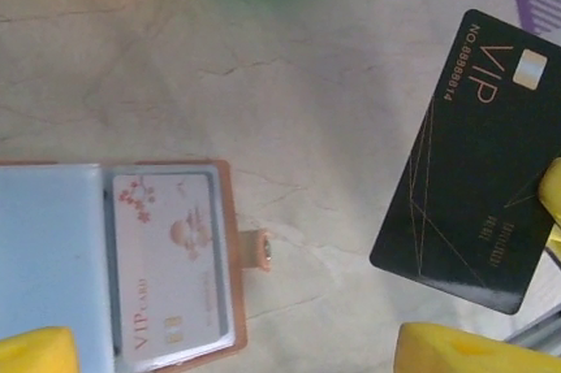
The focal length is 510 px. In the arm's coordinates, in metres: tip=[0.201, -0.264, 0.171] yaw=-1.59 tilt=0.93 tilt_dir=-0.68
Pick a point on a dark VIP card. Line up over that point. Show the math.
Dark VIP card: pixel (517, 99)
Where the gripper would land: (12, 315)
Offset right in the picture: about 0.101 m
Offset up in the picture: about 0.067 m
Picture right, in the arm's axes = (cos(yaw), sin(yaw)) = (cos(-1.59), sin(-1.59)) = (-0.019, -1.000)
Picture up, in the arm's axes = (-sin(yaw), cos(yaw)) = (1.000, -0.019)
Move = offset right * picture right + offset up * picture up = 0.101 * (-0.019, -1.000) + 0.067 * (1.000, -0.019) = (0.065, -0.102) m
Goal = tip + move = (0.201, -0.264) + (0.065, -0.102) = (0.266, -0.366) m
Distance to move = sqrt(0.065^2 + (-0.102)^2) = 0.121 m
Lined up before moving (within 0.02 m)? 0.121 >= 0.02, so no
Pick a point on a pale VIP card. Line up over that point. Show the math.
Pale VIP card: pixel (169, 255)
Where the gripper would land: (12, 315)
Offset right in the picture: about 0.075 m
Offset up in the picture: about 0.024 m
Picture right, in the arm's axes = (cos(yaw), sin(yaw)) = (cos(-1.59), sin(-1.59)) = (-0.019, -1.000)
Picture up, in the arm's axes = (-sin(yaw), cos(yaw)) = (1.000, -0.019)
Move = offset right * picture right + offset up * picture up = 0.075 * (-0.019, -1.000) + 0.024 * (1.000, -0.019) = (0.023, -0.075) m
Goal = tip + move = (0.201, -0.264) + (0.023, -0.075) = (0.224, -0.339) m
Distance to move = sqrt(0.023^2 + (-0.075)^2) = 0.078 m
Lined up before moving (within 0.02 m)? 0.078 >= 0.02, so no
